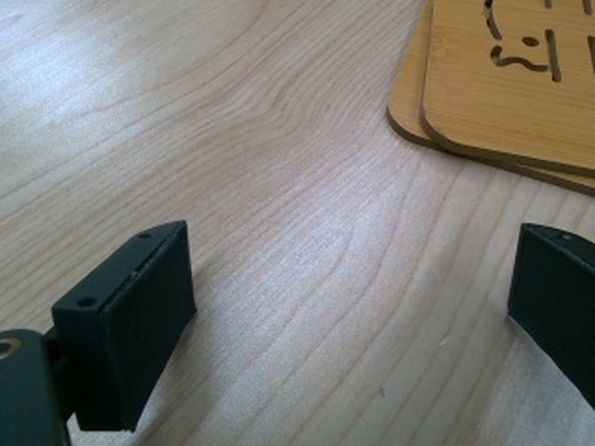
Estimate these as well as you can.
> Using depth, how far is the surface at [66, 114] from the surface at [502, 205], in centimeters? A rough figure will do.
Around 14 centimeters.
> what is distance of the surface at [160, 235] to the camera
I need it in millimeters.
Roughly 80 millimeters from the viewpoint.
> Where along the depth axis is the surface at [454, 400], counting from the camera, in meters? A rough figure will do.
I'd say 0.09 meters.
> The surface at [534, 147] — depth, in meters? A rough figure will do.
Estimated at 0.12 meters.
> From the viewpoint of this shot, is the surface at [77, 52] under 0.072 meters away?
no
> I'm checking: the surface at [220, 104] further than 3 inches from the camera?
yes
